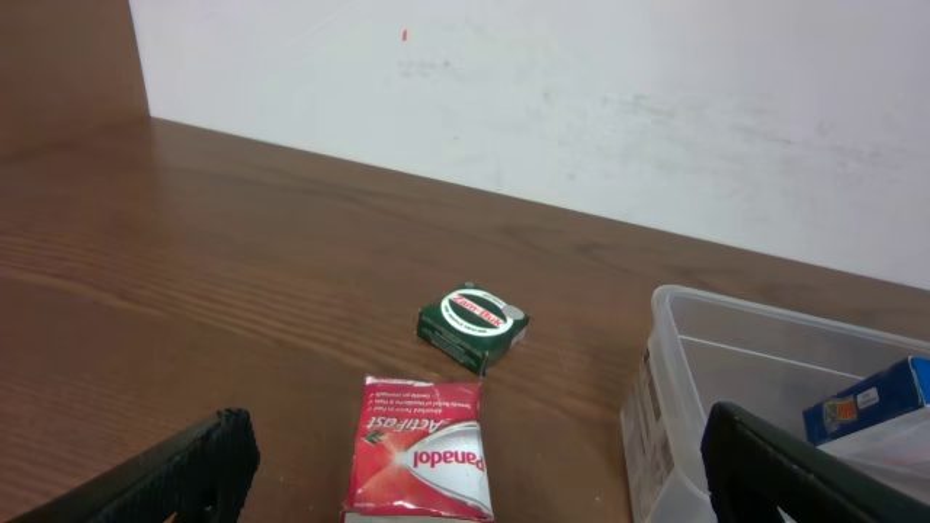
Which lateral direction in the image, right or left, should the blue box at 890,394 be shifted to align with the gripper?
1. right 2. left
2
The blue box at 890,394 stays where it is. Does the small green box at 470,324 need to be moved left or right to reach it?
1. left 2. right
2
